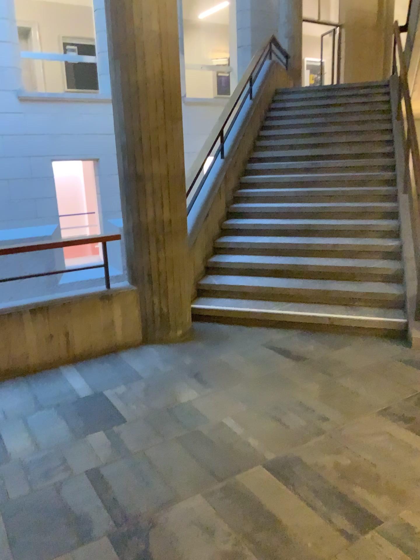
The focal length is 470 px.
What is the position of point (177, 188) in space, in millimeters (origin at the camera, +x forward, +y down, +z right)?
(3744, -690, -257)

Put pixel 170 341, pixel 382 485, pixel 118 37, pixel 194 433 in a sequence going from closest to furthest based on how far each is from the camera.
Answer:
pixel 382 485 → pixel 194 433 → pixel 118 37 → pixel 170 341

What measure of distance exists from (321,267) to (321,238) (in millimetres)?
486

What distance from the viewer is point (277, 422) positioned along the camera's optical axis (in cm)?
272

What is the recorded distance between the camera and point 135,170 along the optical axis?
11.8 ft

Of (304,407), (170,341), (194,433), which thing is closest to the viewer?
(194,433)

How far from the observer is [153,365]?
11.6 ft

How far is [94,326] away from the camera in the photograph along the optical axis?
372 centimetres

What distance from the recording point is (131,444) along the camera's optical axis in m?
2.54

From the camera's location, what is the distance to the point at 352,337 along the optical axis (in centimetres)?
394

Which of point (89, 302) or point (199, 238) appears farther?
point (199, 238)

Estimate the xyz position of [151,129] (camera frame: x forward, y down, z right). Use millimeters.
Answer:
(3479, -1083, -435)

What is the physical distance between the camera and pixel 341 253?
475 cm

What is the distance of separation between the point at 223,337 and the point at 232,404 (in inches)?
46.3

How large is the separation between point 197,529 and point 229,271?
3106 millimetres

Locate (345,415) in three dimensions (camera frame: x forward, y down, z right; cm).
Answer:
(276, 84, 81)

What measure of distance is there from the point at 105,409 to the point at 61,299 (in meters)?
1.03

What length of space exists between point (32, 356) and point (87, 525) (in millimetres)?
1761

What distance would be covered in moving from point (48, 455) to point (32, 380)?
0.96 metres

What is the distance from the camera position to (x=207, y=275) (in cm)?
488

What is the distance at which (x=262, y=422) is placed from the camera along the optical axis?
2725 mm

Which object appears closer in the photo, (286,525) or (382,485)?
(286,525)

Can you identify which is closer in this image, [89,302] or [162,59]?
[162,59]
